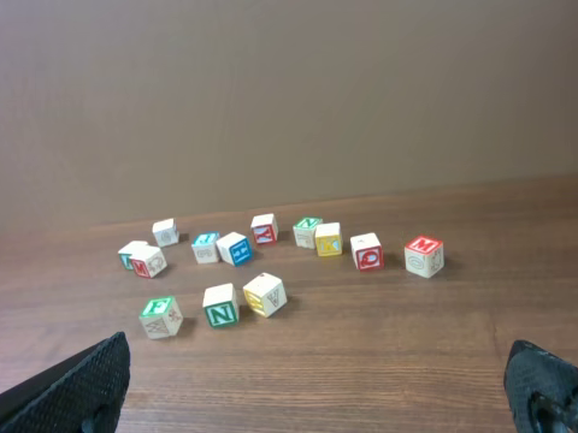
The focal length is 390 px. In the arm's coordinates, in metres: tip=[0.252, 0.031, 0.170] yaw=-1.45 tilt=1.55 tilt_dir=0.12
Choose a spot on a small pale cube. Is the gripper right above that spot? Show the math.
Small pale cube: pixel (220, 304)
Spot straight below the gripper: below the picture
Gap right in the picture ≈ -0.125 m
Gap up in the picture ≈ 0.239 m
Picture right, in the arm's axes = (cos(yaw), sin(yaw)) = (cos(-1.45), sin(-1.45)) = (0.121, -0.993)
Picture up, in the arm's axes = (-sin(yaw), cos(yaw)) = (0.993, 0.121)
Move = gap right · picture right + gap up · picture up = -0.125 · (0.121, -0.993) + 0.239 · (0.993, 0.121) = (0.222, 0.153) m
Target = tip + move = (0.252, 0.031) + (0.222, 0.153) = (0.474, 0.184) m
Distance to move = √(0.222² + 0.153²) = 0.270 m
Lined up (within 0.02 m)? 0.270 ≥ 0.02, so no
